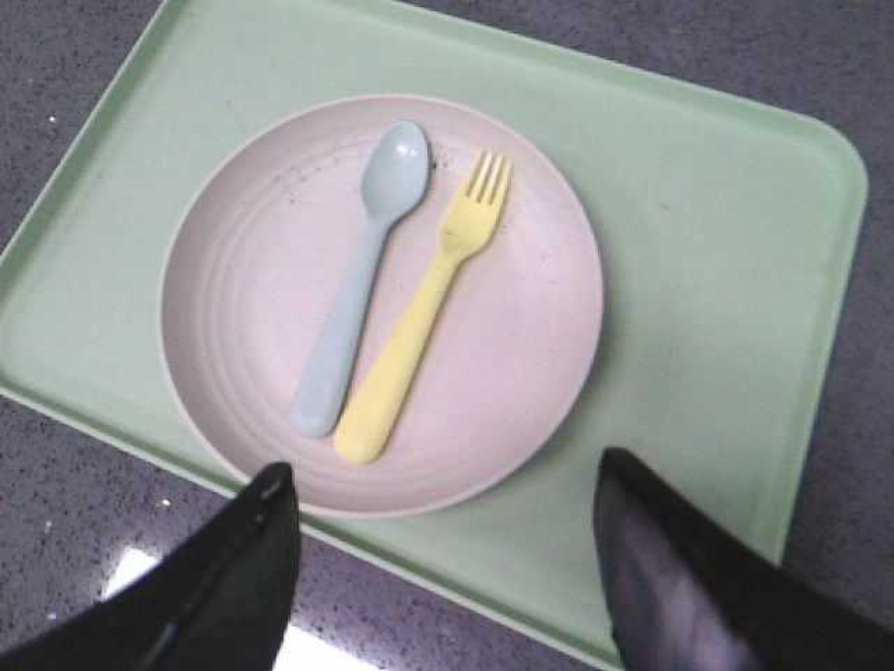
The span of the plate at <261, 245> from edge to edge is 0.193 m.
The z-distance from the camera to the plate at <261, 245> is 0.337 m.
